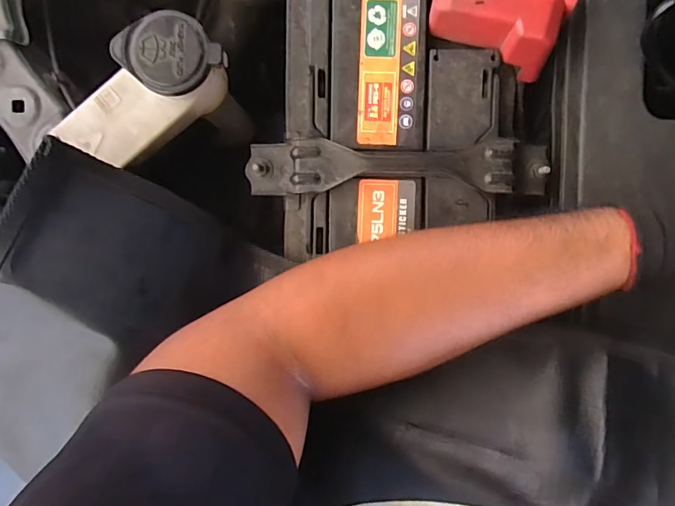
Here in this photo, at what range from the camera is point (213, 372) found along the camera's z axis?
0.711ft

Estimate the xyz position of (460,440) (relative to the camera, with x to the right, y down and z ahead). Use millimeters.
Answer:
(78, 119, 277)

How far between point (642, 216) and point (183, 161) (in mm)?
408

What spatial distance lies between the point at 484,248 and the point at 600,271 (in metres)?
0.067

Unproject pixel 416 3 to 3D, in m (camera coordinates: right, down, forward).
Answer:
(0.056, -0.176, 0.311)

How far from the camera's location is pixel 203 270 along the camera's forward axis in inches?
12.05

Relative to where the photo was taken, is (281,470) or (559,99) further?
(559,99)

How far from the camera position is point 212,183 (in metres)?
0.506

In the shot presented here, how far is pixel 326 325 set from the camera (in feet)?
0.769

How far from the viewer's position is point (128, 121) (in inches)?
12.08

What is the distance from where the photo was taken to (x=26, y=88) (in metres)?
0.320

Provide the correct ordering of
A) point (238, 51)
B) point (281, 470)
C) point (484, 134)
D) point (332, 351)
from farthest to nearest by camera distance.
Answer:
1. point (238, 51)
2. point (484, 134)
3. point (332, 351)
4. point (281, 470)

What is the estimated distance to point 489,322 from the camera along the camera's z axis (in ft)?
0.822

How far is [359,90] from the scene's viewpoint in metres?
0.314

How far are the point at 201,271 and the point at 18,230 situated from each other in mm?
107

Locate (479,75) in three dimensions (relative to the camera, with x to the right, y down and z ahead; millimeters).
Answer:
(100, -126, 312)

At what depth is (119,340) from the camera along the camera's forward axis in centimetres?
26.7

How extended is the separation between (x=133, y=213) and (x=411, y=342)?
0.625 ft

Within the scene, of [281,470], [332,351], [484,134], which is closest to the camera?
[281,470]

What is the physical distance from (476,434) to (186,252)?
223mm

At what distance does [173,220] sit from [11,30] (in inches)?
7.49

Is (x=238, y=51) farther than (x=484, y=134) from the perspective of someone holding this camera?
Yes

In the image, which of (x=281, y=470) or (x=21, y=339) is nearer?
(x=281, y=470)
